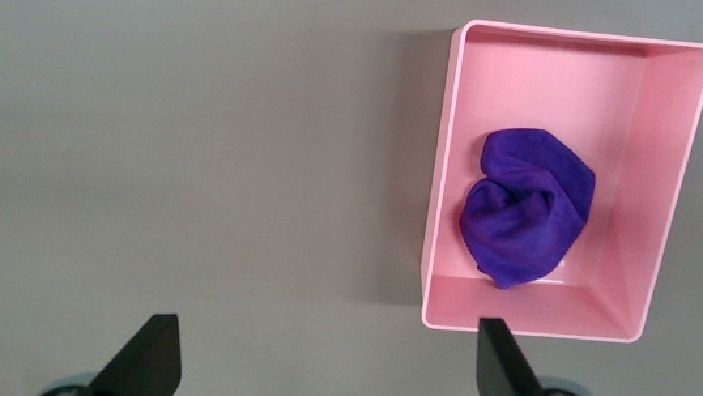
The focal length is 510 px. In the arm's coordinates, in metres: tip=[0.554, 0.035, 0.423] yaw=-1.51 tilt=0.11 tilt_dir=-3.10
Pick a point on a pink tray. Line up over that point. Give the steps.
Pink tray: at (441, 183)
Where the gripper would land: (355, 114)
Error right in the picture ~ 0.085 m
Error up in the picture ~ -0.053 m
Picture right, in the arm's axes = (cos(yaw), sin(yaw)) = (cos(-1.51), sin(-1.51)) = (0.061, -0.998)
Picture up, in the arm's axes = (-sin(yaw), cos(yaw)) = (0.998, 0.061)
Move = error right * picture right + error up * picture up = 0.085 * (0.061, -0.998) + (-0.053) * (0.998, 0.061) = (-0.048, -0.088) m
Target = tip + move = (0.554, 0.035) + (-0.048, -0.088) = (0.506, -0.053) m
Distance to move = sqrt((-0.048)**2 + (-0.088)**2) = 0.100 m
Already lined up (within 0.02 m)? 0.100 >= 0.02, so no
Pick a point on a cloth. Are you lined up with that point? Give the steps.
Cloth: at (528, 207)
Where the gripper would land: (355, 114)
Error right in the picture ~ 0.190 m
Error up in the picture ~ -0.098 m
Picture right, in the arm's axes = (cos(yaw), sin(yaw)) = (cos(-1.51), sin(-1.51)) = (0.061, -0.998)
Picture up, in the arm's axes = (-sin(yaw), cos(yaw)) = (0.998, 0.061)
Move = error right * picture right + error up * picture up = 0.190 * (0.061, -0.998) + (-0.098) * (0.998, 0.061) = (-0.086, -0.196) m
Target = tip + move = (0.554, 0.035) + (-0.086, -0.196) = (0.468, -0.161) m
Distance to move = sqrt((-0.086)**2 + (-0.196)**2) = 0.214 m
Lined up (within 0.02 m)? 0.214 >= 0.02, so no
